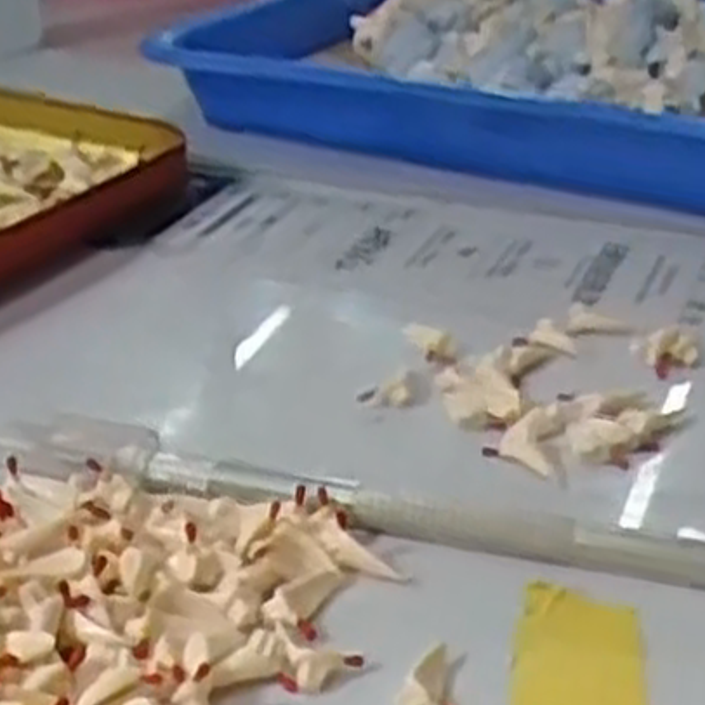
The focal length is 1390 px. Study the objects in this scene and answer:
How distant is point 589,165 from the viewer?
0.399m

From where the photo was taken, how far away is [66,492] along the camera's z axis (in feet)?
0.815

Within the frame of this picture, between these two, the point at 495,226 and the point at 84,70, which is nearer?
the point at 495,226

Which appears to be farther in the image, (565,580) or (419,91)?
(419,91)

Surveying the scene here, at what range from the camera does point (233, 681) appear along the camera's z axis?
0.692 ft

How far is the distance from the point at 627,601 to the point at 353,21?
0.345m

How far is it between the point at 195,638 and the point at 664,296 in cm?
17.5

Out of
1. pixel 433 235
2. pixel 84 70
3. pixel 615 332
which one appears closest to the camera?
pixel 615 332

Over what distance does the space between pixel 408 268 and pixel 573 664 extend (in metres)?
0.166

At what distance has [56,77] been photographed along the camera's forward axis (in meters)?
0.573

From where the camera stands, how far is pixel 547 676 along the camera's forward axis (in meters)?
0.216

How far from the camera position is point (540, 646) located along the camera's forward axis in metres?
0.223

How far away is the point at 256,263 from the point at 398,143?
7.9 cm

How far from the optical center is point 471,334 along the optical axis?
33.2 cm

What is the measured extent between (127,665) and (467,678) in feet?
0.172

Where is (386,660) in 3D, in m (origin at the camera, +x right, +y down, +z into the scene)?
(0.005, 0.049, 0.219)

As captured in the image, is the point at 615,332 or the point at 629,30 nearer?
the point at 615,332

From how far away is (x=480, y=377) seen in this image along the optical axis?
29.8 centimetres

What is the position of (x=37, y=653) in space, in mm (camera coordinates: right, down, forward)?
(-47, 45, 206)

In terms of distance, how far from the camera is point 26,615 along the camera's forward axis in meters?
0.213

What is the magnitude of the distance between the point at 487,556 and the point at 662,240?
0.548 ft

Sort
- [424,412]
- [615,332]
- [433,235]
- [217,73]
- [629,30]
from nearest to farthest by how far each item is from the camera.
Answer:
1. [424,412]
2. [615,332]
3. [433,235]
4. [217,73]
5. [629,30]

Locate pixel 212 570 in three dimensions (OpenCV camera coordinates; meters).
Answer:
(-0.023, 0.037, 0.233)
